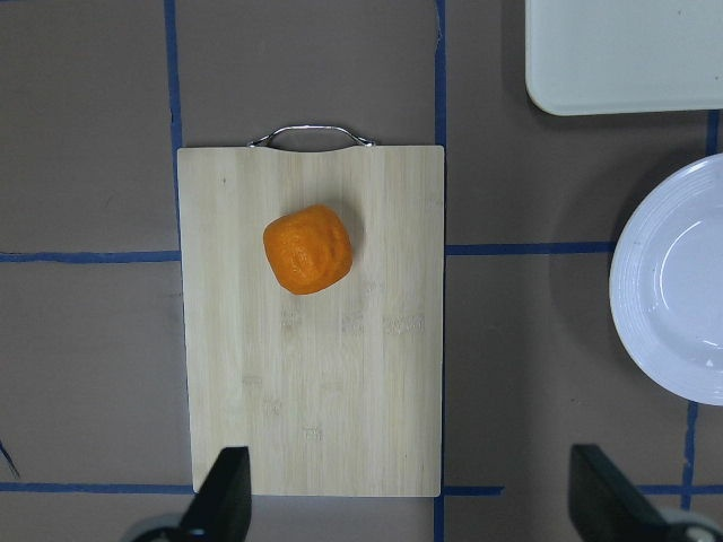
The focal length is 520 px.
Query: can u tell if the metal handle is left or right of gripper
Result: left
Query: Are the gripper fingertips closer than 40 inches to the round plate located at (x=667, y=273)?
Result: yes
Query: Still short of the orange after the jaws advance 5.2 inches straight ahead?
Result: yes
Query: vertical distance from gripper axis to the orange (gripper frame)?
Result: 2.1 inches up
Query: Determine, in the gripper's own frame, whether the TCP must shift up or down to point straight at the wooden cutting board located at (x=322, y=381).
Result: down
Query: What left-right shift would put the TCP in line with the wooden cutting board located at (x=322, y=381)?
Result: 2.1 inches to the left
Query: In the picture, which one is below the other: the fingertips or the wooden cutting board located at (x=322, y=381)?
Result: the fingertips
